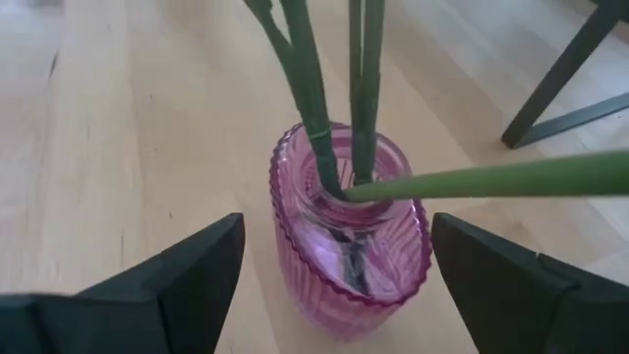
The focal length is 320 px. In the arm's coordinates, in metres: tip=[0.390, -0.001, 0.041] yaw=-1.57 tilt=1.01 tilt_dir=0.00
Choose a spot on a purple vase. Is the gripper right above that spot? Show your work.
Purple vase: at (355, 249)
Where the gripper would land: (344, 229)
Error right in the picture ≈ 0.002 m
Error up in the picture ≈ -0.011 m
Picture right, in the arm's axes = (cos(yaw), sin(yaw)) = (cos(-1.57), sin(-1.57)) = (0.001, -1.000)
Picture up, in the arm's axes = (-sin(yaw), cos(yaw)) = (1.000, 0.001)
Move = error right × picture right + error up × picture up = 0.002 × (0.001, -1.000) + (-0.011) × (1.000, 0.001) = (-0.011, -0.002) m
New position = tip + move = (0.390, -0.001) + (-0.011, -0.002) = (0.379, -0.003) m
Distance to move = √((-0.011)² + (-0.002)²) = 0.011 m
Lined up (within 0.02 m)? 0.011 < 0.02, so yes
